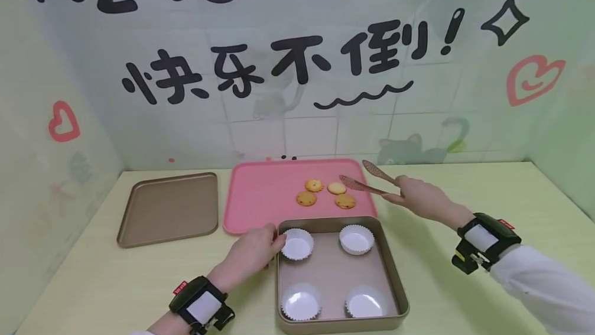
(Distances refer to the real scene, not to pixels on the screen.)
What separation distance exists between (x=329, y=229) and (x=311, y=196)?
0.336ft

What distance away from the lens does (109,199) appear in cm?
63.9

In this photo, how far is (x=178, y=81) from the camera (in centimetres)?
55.7

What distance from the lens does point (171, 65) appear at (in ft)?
1.75

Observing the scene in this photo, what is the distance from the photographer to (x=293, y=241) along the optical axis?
20.79 inches

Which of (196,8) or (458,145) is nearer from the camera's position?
(196,8)

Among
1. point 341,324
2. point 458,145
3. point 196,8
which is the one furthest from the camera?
point 458,145

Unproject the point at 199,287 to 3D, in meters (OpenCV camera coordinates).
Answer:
(-0.121, 0.164, 0.370)

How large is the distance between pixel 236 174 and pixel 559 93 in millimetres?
720

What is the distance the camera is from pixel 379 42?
516 millimetres

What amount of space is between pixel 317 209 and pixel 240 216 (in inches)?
6.19

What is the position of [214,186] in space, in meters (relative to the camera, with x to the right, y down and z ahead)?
(-0.192, 0.048, 0.676)

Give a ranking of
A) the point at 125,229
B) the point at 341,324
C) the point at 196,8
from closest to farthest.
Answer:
the point at 341,324 < the point at 196,8 < the point at 125,229

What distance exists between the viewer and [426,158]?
2.389 ft

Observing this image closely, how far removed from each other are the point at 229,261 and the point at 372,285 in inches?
9.09

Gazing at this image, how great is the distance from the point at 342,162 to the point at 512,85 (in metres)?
0.39

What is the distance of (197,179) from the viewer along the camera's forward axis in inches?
26.96

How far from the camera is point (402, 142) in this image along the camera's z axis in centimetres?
69.5

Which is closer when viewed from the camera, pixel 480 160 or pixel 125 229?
pixel 125 229

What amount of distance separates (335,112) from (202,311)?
18.53 inches

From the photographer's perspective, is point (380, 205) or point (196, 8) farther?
point (380, 205)

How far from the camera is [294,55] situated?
53.7 cm

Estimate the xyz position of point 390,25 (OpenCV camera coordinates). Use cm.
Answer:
(16.2, -27.3, 49.8)
